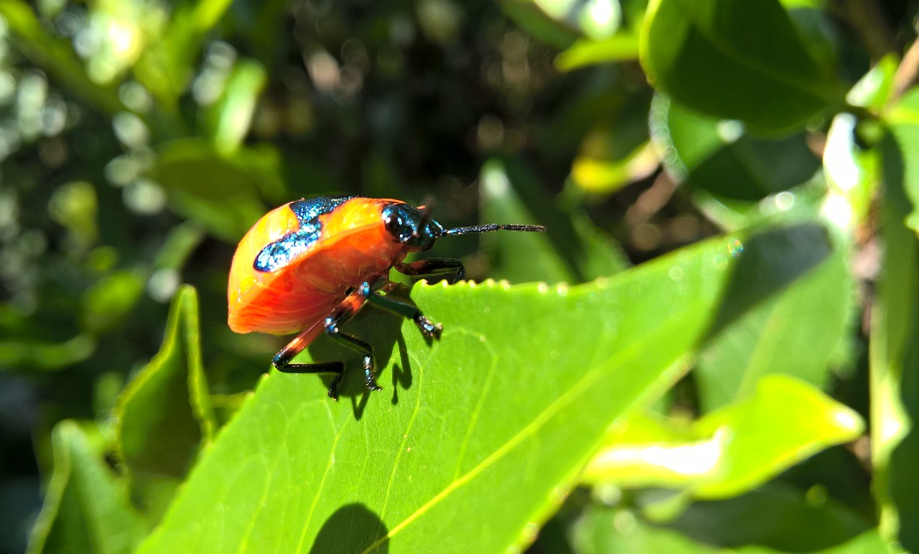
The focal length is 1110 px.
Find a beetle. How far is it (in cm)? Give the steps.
Pixel: (334, 273)
Edges: (230, 308), (541, 226)
Span in pixels = √((541 - 230)² + (308 - 226)²) = 322 px
True span ≈ 1.8 cm
Distance from the camera = focal length · true span / span in pixels = 1110 · 1.8 / 322 = 6.2 cm
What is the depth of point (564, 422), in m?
0.050
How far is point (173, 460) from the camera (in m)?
0.081
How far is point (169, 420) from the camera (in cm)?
7.9
